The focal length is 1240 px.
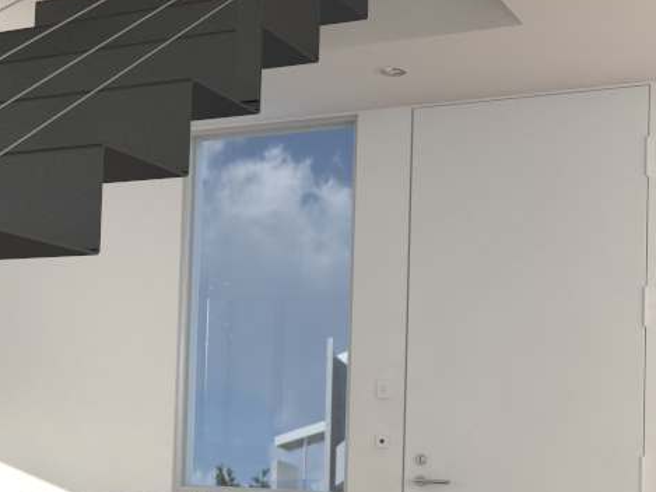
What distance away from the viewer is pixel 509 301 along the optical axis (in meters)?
4.61

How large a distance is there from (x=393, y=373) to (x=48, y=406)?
5.39 ft

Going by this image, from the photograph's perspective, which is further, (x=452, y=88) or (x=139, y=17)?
(x=452, y=88)

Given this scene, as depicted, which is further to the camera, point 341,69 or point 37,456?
point 37,456

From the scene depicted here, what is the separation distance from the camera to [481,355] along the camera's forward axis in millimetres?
4619

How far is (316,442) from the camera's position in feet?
16.1

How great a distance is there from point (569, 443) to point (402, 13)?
161 centimetres

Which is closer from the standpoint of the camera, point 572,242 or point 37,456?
point 572,242

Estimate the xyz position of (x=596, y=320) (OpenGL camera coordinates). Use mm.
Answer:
(955, -269, -4465)

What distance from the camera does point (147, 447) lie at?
5164 mm

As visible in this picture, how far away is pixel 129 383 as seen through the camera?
207 inches

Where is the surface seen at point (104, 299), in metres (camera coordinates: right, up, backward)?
(-0.97, -0.23, -5.36)

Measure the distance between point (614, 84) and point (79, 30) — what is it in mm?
2355

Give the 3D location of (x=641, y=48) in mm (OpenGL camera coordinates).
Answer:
(1012, 634, -4168)

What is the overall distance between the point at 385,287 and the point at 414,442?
0.61 meters

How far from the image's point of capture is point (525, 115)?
15.4 feet

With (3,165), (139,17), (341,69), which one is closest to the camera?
(3,165)

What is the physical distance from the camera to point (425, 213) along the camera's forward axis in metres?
4.80

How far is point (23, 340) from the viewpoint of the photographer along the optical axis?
18.1 ft

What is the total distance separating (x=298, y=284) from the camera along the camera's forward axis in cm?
506

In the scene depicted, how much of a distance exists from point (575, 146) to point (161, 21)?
224 centimetres

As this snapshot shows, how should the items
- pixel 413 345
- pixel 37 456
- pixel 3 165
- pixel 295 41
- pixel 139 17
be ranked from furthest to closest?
1. pixel 37 456
2. pixel 413 345
3. pixel 139 17
4. pixel 295 41
5. pixel 3 165

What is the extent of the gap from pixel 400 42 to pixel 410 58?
0.55 ft
